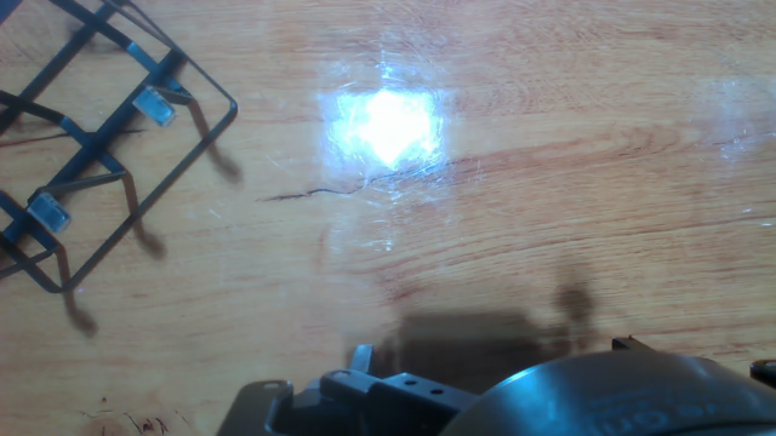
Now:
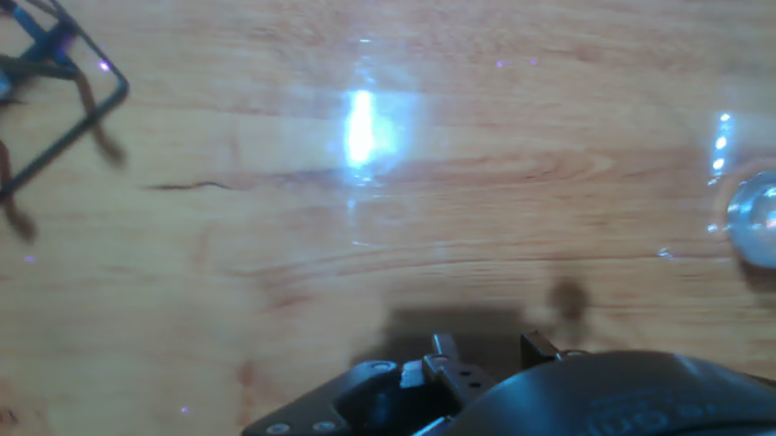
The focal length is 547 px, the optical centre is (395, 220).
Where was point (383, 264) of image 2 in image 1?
[489, 251]
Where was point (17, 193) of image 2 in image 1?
[145, 216]
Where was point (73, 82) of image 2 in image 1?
[185, 107]
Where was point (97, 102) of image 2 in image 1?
[209, 123]
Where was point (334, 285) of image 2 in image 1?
[443, 274]
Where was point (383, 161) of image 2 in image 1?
[479, 153]
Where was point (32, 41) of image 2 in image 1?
[146, 73]
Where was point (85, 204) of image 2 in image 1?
[208, 220]
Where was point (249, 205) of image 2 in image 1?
[357, 207]
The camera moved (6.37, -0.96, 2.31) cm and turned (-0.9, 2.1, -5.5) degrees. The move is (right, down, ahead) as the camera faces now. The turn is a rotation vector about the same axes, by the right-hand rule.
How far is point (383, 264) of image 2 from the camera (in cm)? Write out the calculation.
Match in image 1: (489, 251)
Lens distortion: small
With the camera's turn undone = (489, 251) rotated by (0.9, -2.1, 5.5) degrees = (465, 250)
Parallax in x = 465 - 383 = 82 px
Pixels from centre = 465 - 395 = 70 px
Depth = (focal length * move right - pixels from centre * move ahead) / parallax = (547 * 6.37 - 70 * 2.31) / 82 = (3484.39 - 161.7) / 82 = 3322.69 / 82 = 40.5 cm
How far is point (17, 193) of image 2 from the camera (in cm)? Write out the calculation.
Match in image 1: (145, 216)
Lens distortion: small
With the camera's turn undone = (145, 216) rotated by (0.9, -2.1, 5.5) degrees = (122, 182)
Parallax in x = 122 - 17 = 105 px
Pixels from centre = 122 - 395 = -273 px
Depth = (focal length * move right - pixels from centre * move ahead) / parallax = (547 * 6.37 - (-273) * 2.31) / 105 = (3484.39 - (-630.63)) / 105 = 4115.02 / 105 = 39.2 cm
